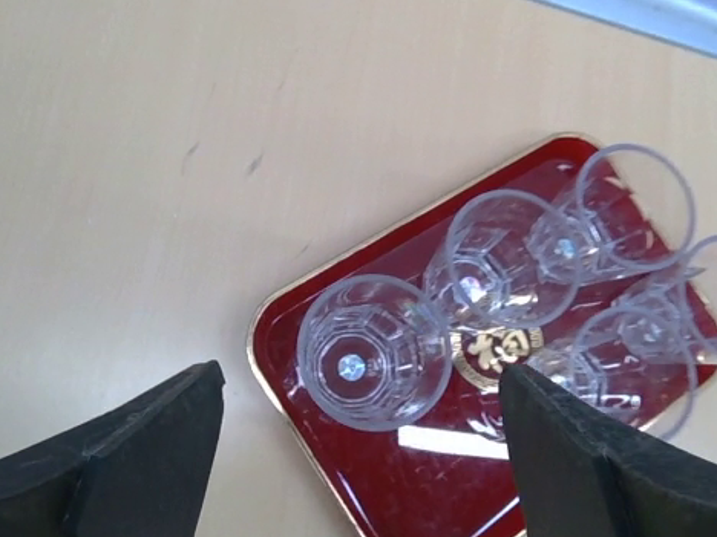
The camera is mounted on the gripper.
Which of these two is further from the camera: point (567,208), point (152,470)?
Point (567,208).
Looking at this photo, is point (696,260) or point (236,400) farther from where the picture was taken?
Point (696,260).
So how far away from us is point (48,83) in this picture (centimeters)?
32.5 cm.
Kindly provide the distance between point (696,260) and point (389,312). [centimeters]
20.6 cm.
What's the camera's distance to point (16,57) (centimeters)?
32.6 cm.
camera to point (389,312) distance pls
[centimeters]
30.7 cm.
